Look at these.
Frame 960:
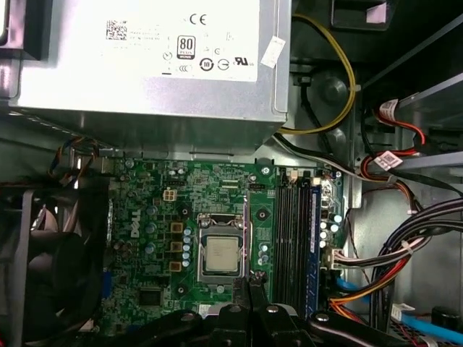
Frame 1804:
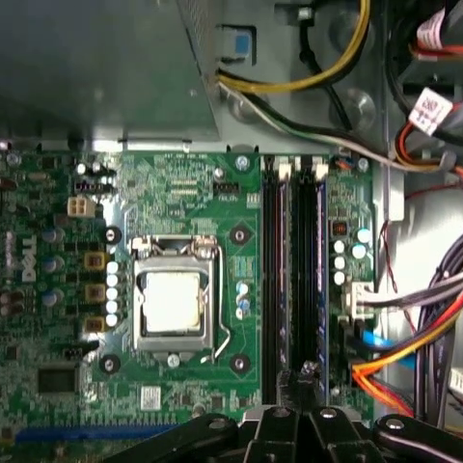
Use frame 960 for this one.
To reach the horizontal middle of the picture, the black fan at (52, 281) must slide right.
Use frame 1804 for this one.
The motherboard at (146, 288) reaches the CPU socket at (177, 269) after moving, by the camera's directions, 1.7 centimeters right, 1.1 centimeters up and 0.1 centimeters forward.
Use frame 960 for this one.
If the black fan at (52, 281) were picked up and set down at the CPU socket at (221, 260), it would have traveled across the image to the right.
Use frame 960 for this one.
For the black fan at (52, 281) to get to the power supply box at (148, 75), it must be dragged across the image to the right.
